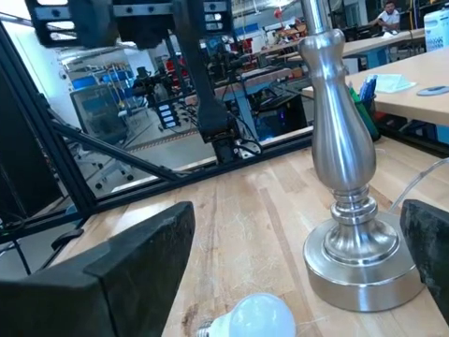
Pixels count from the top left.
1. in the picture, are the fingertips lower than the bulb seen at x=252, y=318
no
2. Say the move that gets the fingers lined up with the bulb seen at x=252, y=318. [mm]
left by 25 mm, then down by 137 mm
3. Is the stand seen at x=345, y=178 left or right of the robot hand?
right
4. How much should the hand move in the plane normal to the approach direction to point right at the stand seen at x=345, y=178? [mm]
right by 55 mm, then down by 45 mm
